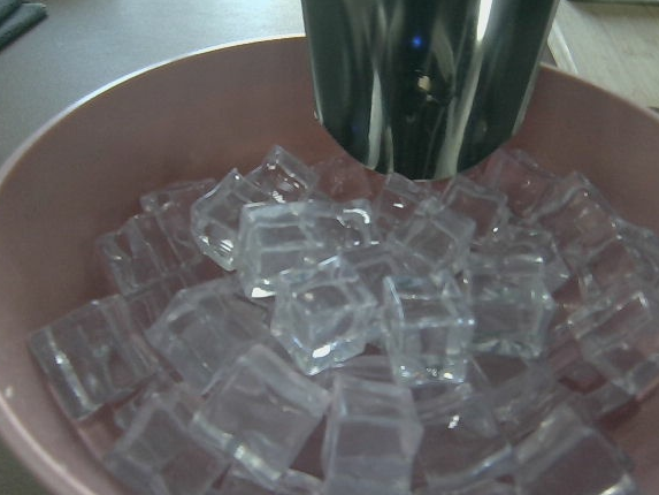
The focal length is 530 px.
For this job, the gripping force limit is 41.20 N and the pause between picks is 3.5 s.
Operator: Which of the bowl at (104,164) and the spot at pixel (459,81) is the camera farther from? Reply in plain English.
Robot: The bowl at (104,164) is deeper.
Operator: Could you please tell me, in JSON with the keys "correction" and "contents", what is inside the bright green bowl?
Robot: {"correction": "The bowl is dusky pink, not bright green.", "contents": "clear, ice-like cubes"}
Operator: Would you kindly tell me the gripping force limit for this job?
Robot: The gripping force limit is 41.20 N.
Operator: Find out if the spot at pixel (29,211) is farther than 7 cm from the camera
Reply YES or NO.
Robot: YES
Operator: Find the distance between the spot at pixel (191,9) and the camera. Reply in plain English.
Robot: Around 45.0 cm.
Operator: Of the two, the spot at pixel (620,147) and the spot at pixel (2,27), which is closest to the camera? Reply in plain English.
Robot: The spot at pixel (620,147) is nearer the lens.
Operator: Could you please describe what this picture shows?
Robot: A dusky pink bowl holds many clear, ice-like cubes, with a shiny dark rounded object reaching in from the top of the picture.
